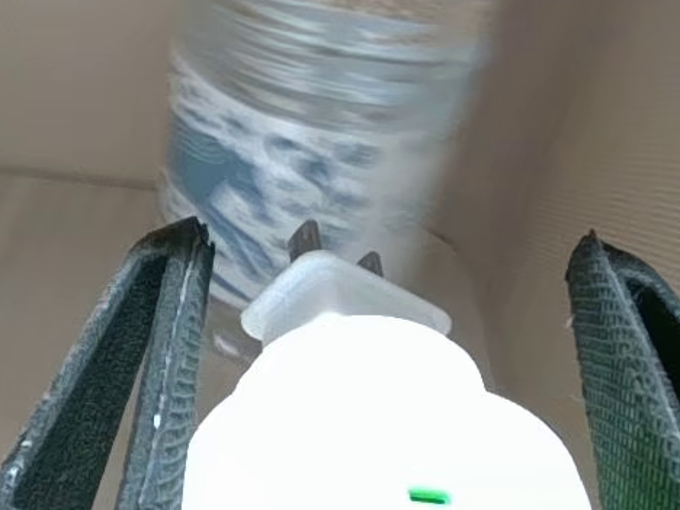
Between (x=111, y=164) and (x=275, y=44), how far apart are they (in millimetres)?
112

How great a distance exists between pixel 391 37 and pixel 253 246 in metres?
0.06

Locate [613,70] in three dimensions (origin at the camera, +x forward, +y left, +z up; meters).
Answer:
(0.215, -0.062, 0.042)

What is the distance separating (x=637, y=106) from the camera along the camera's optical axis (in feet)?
0.67

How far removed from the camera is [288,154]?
19.3cm

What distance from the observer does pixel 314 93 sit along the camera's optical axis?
0.607 feet

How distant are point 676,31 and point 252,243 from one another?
0.325ft

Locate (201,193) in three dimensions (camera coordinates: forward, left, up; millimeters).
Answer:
(209, 32, 14)

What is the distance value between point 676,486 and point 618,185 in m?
0.13

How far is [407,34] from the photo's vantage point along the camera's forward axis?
0.18 metres

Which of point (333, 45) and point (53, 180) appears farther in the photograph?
point (53, 180)

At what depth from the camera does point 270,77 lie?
18.4cm

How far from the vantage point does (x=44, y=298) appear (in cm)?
25.0

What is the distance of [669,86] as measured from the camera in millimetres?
194

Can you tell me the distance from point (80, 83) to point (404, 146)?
10.5 centimetres

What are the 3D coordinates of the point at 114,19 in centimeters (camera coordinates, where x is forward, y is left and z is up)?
(24.1, 5.9, 6.0)

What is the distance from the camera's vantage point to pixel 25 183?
0.905ft

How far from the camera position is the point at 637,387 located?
99 mm

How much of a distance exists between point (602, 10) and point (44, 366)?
163mm
